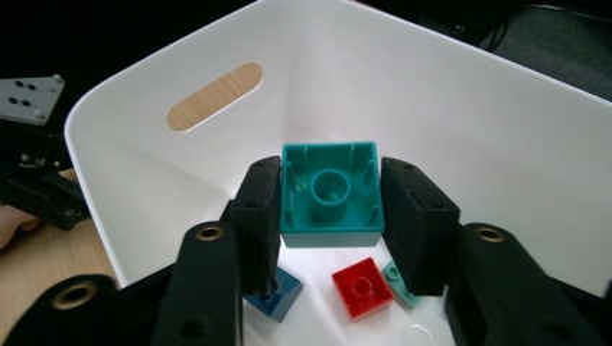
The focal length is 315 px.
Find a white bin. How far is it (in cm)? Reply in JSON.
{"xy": [449, 117], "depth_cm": 19.0}
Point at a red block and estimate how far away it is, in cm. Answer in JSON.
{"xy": [361, 286], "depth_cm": 21.6}
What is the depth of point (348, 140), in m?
0.29
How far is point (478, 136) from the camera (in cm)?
18.1
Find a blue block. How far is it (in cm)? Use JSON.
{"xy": [280, 296], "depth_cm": 21.6}
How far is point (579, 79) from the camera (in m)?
1.18
